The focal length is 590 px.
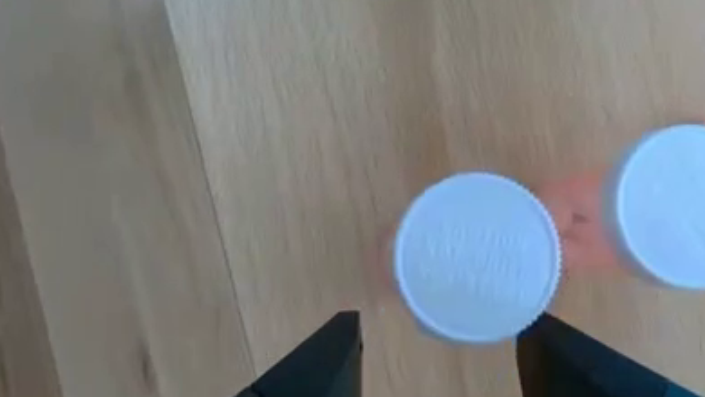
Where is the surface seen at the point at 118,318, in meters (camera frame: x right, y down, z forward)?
(-0.113, 0.059, 0.289)

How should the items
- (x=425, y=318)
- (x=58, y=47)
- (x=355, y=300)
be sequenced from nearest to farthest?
(x=425, y=318)
(x=355, y=300)
(x=58, y=47)

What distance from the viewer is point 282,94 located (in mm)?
152

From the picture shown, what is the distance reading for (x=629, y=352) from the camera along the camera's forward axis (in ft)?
0.491

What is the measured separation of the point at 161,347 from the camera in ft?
0.944

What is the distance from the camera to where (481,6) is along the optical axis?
158 mm

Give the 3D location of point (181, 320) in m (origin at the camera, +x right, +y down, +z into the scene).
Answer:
(-0.083, 0.060, 0.289)

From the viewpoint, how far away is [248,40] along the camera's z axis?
0.503 ft

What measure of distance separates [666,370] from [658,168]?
0.284ft

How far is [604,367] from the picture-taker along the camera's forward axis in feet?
0.252

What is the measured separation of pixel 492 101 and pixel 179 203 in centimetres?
18.8

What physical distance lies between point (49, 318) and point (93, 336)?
2.2 centimetres

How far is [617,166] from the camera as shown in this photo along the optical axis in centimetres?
9.2

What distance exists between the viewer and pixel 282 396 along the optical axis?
71 mm

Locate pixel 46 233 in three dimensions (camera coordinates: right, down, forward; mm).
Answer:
(-147, 17, 292)

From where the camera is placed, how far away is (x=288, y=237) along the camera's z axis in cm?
14.9

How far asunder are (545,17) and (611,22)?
0.019 meters

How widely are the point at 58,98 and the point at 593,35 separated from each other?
0.252 meters

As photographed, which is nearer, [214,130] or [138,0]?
[214,130]

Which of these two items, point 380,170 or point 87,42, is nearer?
point 380,170

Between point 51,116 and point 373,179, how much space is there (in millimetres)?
214

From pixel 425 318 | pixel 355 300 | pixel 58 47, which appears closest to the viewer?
pixel 425 318
